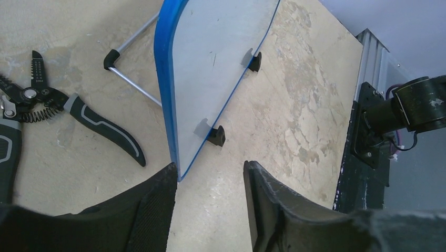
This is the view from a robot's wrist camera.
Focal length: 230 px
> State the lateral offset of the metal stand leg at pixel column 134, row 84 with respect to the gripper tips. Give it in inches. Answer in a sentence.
The TCP must translate sideways to align with the metal stand leg at pixel column 134, row 84, by 4.1 inches left.
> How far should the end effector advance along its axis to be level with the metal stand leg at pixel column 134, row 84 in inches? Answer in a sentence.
The gripper's remaining advance to be level with the metal stand leg at pixel column 134, row 84 is 5.6 inches.
